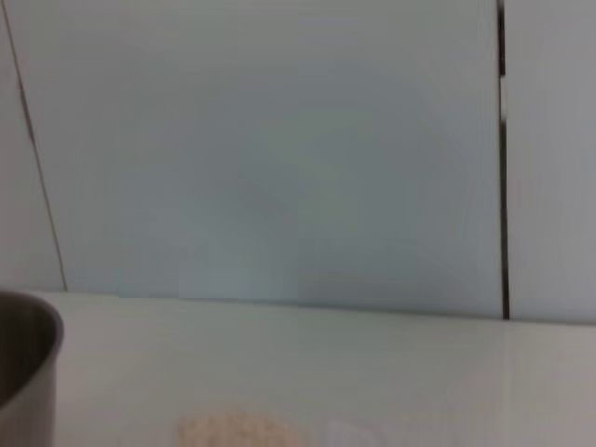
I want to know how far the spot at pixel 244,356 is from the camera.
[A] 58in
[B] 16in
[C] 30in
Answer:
B
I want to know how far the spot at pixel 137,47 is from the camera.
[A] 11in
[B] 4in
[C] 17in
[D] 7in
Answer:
C
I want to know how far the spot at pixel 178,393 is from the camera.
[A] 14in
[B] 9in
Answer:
A
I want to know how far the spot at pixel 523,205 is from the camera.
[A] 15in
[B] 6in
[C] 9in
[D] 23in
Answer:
A
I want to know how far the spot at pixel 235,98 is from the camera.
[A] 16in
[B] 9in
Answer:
A
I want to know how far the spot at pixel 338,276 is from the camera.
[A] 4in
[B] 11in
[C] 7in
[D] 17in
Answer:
D
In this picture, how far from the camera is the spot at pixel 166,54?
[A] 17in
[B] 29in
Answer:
A
